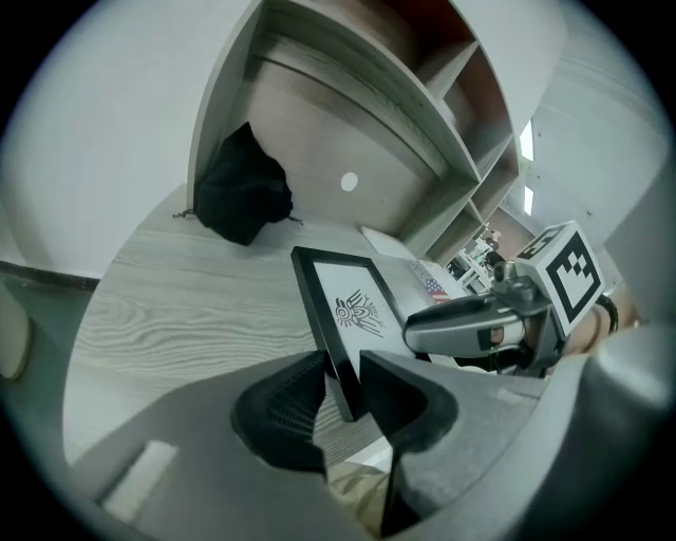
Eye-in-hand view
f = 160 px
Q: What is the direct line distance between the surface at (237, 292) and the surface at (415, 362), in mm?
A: 177 mm
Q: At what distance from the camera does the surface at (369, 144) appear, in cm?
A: 31.7 cm
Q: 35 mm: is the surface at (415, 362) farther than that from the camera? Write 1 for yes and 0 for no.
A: 1
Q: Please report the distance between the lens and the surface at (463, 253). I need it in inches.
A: 78.6 in
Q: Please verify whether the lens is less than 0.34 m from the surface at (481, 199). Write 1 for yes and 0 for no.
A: 0
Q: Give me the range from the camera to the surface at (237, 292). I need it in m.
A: 0.157 m
